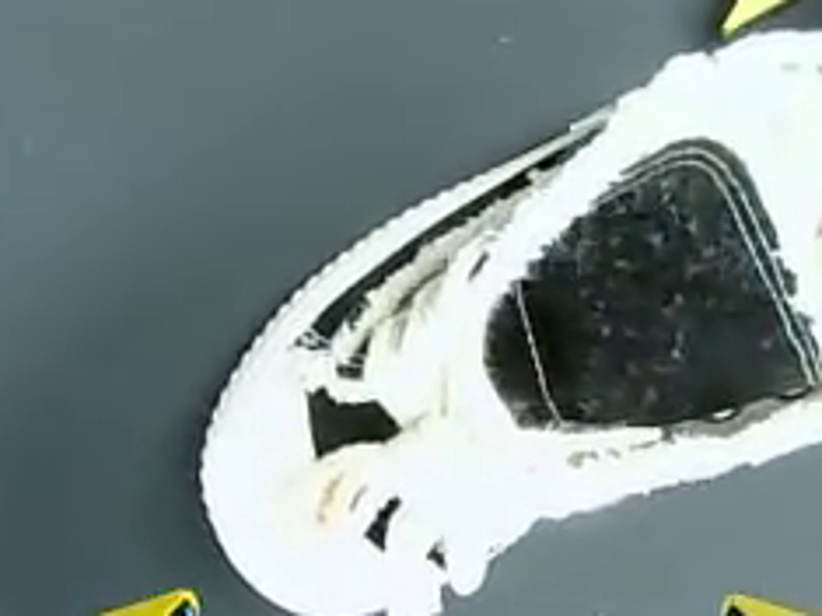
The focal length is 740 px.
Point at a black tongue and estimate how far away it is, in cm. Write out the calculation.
Position in the image: (655, 320)
Edges: (596, 207), (676, 420)
Apparent size = √((676 - 596)² + (420 - 207)²) = 228 px
True size ≈ 5.0 cm
Depth = focal length · true size / apparent size = 740 · 5.0 / 228 = 16.2 cm
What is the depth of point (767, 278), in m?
0.137
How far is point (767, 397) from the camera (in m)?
0.151
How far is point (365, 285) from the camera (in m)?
0.201
